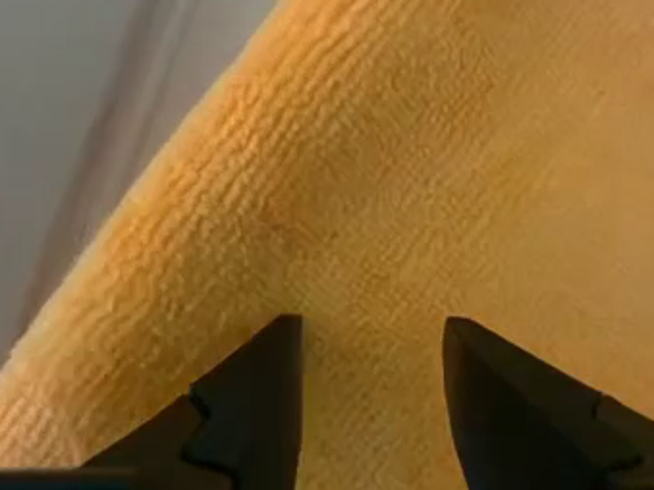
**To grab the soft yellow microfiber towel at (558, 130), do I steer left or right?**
Right

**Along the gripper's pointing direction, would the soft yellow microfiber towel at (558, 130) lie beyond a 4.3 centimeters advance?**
No

